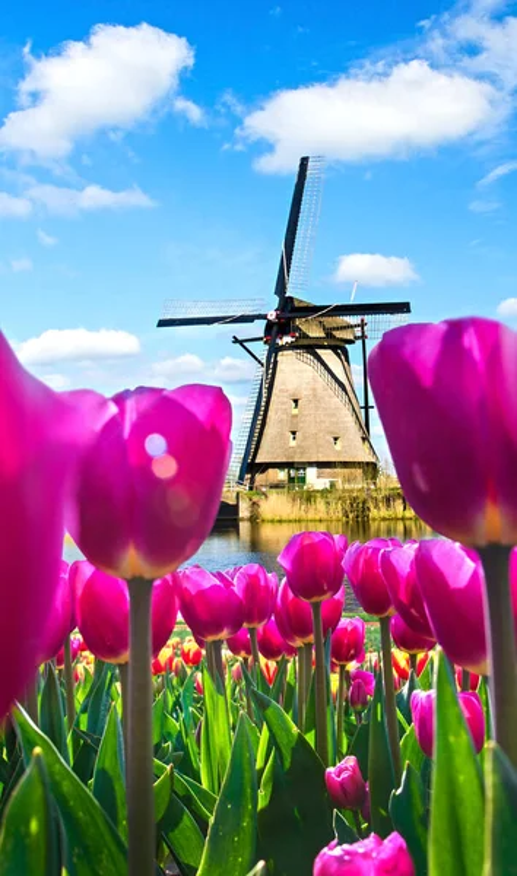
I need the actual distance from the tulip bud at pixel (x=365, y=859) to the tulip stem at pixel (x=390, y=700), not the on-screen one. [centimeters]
52.1

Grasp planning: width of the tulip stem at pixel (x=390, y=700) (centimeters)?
1.0

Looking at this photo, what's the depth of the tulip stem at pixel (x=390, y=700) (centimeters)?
129.2

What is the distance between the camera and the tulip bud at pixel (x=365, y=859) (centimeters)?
77.6

